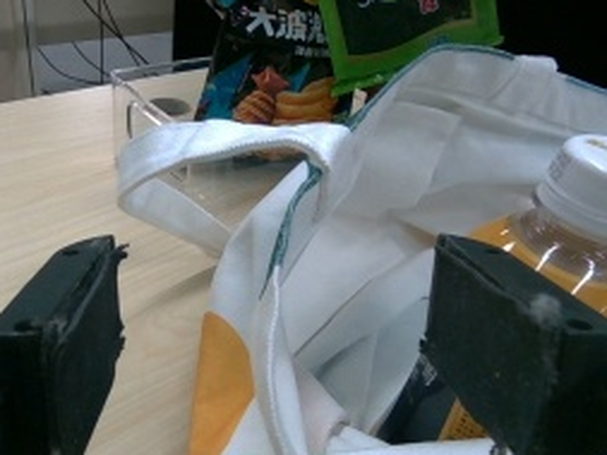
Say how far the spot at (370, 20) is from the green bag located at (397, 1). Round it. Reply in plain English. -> 2cm
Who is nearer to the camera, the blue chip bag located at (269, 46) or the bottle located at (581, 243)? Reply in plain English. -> I'd say the bottle.
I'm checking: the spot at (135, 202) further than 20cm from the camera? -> Yes
